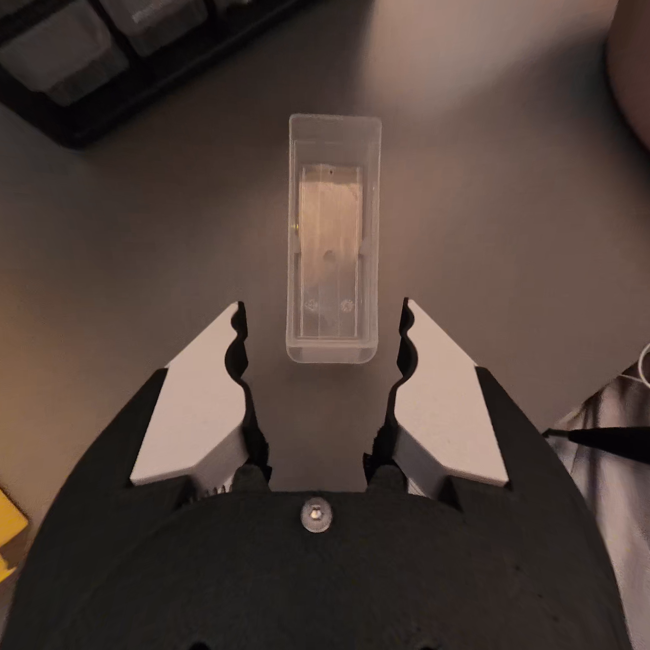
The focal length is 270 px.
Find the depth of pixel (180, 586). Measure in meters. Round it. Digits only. 0.04
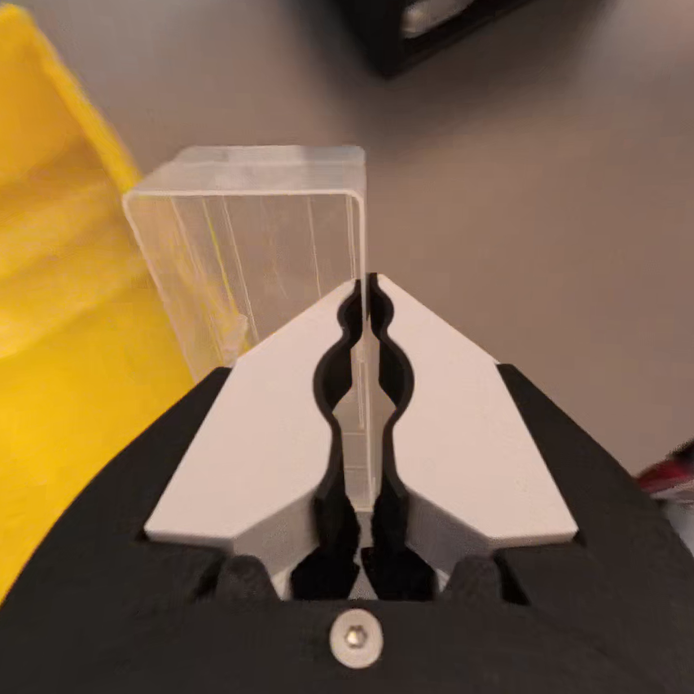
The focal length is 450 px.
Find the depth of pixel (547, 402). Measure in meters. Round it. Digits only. 0.09
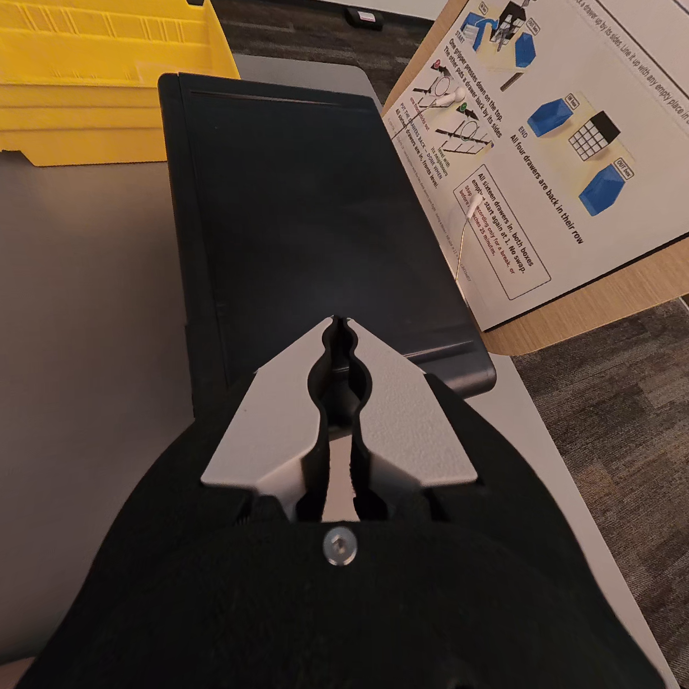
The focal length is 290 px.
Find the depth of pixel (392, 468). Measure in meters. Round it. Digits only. 0.07
